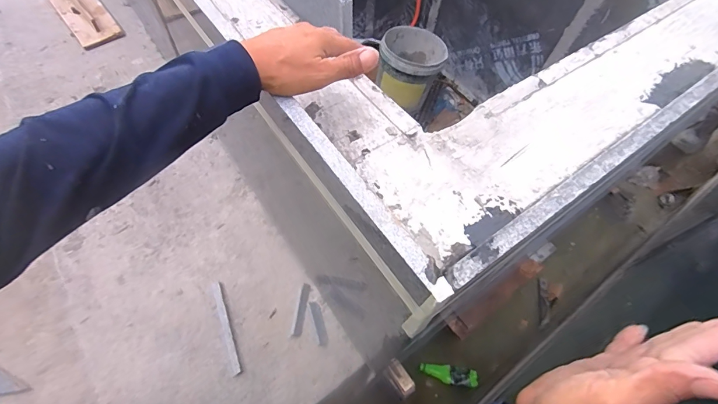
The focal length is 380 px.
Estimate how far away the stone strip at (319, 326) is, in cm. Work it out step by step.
Edges: (312, 301), (324, 346)
Real size ~ 9.2 cm
Apparent size = sqrt((324 - 312)**2 + (346 - 301)**2) = 47 px
Depth = focal length * real size / apparent size = 380 * 9.2 / 47 = 74.4 cm
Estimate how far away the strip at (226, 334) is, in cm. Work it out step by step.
Edges: (215, 282), (237, 375)
Real size ~ 18.5 cm
Apparent size = sqrt((237 - 215)**2 + (375 - 282)**2) = 96 px
Depth = focal length * real size / apparent size = 380 * 18.5 / 96 = 73.2 cm
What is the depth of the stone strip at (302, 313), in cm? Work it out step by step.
Edges: (306, 283), (295, 337)
Real size ~ 10.9 cm
Apparent size = sqrt((306 - 295)**2 + (337 - 283)**2) = 55 px
Depth = focal length * real size / apparent size = 380 * 10.9 / 55 = 75.3 cm
